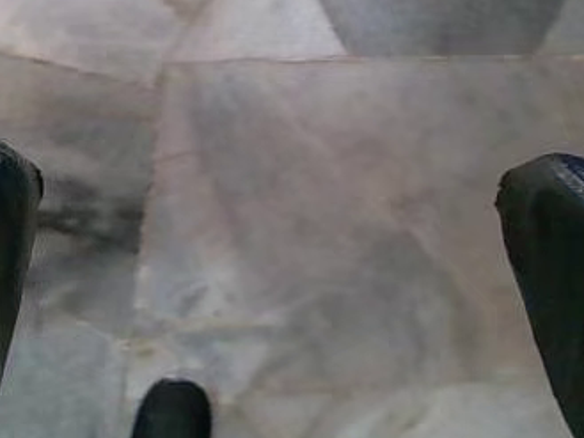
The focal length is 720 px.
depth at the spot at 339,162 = 72.8 cm
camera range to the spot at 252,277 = 69.9 cm
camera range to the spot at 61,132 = 68.1 cm
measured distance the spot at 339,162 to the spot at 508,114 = 18.8 cm
